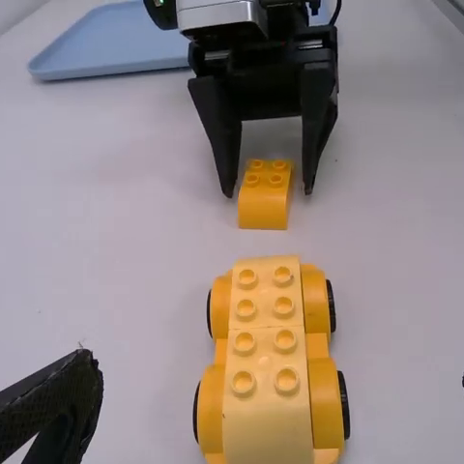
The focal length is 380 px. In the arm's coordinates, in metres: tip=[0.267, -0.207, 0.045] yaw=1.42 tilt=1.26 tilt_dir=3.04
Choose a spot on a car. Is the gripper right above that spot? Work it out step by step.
Car: pixel (266, 360)
Going straight down, the gripper lands at: (299, 435)
Gap right in the picture ≈ -0.011 m
Gap up in the picture ≈ 0.027 m
Picture right, in the arm's axes = (cos(yaw), sin(yaw)) = (cos(1.42), sin(1.42)) = (0.150, 0.989)
Picture up, in the arm's axes = (-sin(yaw), cos(yaw)) = (-0.989, 0.150)
Move = gap right × picture right + gap up × picture up = -0.011 × (0.150, 0.989) + 0.027 × (-0.989, 0.150) = (-0.028, -0.007) m
Goal = tip + move = (0.267, -0.207) + (-0.028, -0.007) = (0.239, -0.214) m
Length of the move = √((-0.028)² + (-0.007)²) = 0.029 m
Lined up (within 0.02 m)? 0.029 ≥ 0.02, so no
